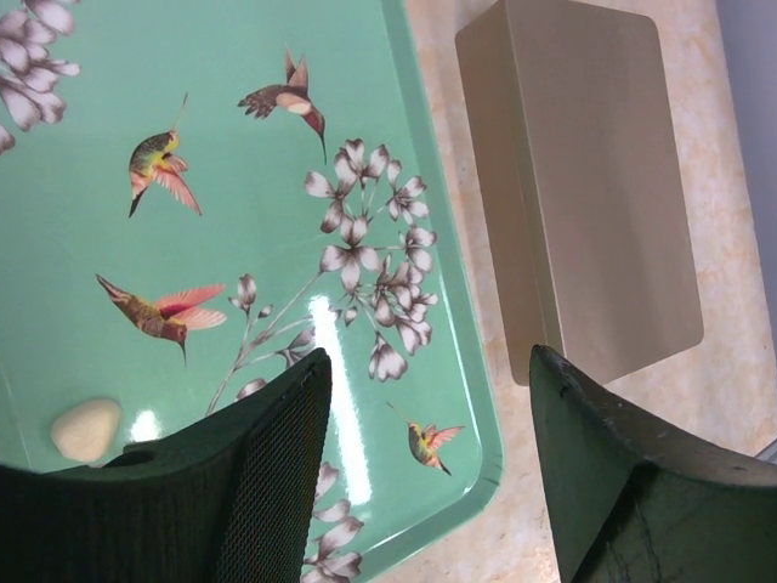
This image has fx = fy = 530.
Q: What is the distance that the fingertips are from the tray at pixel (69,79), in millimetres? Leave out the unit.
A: 283
